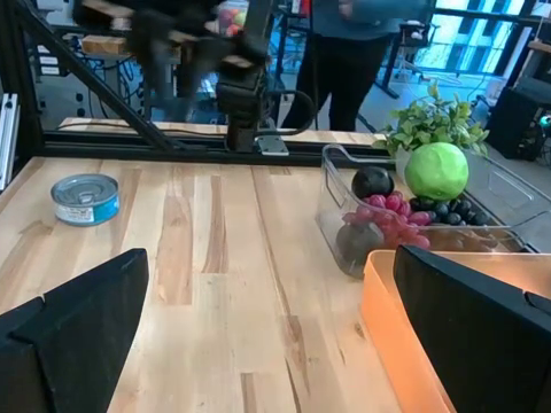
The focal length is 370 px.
**Say whether the can located at (84, 194) is less than 30 inches from the pincer tips.
Options: Yes | No**
Yes

